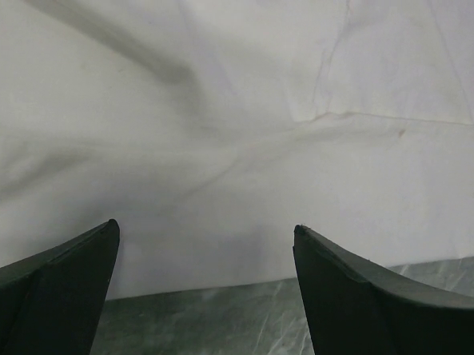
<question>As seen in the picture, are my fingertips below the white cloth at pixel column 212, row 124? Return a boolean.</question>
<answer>true</answer>
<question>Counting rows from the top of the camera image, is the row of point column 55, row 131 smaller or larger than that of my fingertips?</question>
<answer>smaller</answer>
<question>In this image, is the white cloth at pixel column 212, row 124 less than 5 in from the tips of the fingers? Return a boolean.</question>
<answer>true</answer>
